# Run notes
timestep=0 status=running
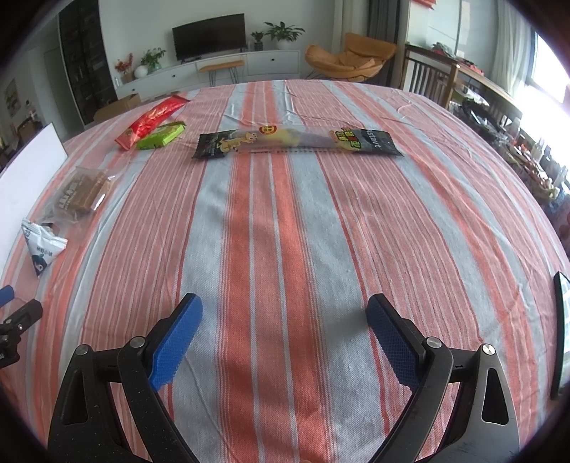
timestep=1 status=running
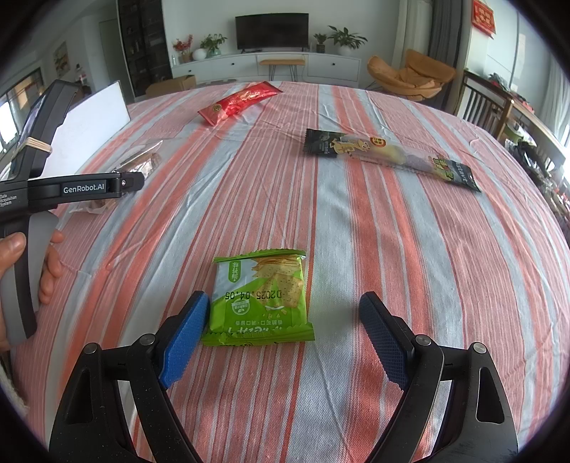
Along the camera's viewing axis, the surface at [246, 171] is 7.8 in out.
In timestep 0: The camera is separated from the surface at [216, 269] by 5.2 in.
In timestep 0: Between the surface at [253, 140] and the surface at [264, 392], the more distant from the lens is the surface at [253, 140].
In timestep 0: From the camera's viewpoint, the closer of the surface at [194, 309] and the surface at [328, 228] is the surface at [194, 309].
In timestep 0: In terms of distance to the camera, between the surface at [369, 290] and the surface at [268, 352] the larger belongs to the surface at [369, 290].
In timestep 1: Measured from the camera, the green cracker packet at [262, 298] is 4.3 in away.
